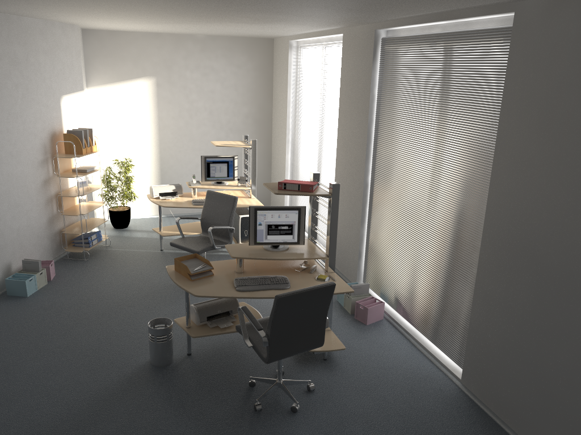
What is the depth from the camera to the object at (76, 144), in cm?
646.5
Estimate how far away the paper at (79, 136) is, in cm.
647.9
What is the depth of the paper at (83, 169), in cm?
671.8
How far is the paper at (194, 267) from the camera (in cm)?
449.1
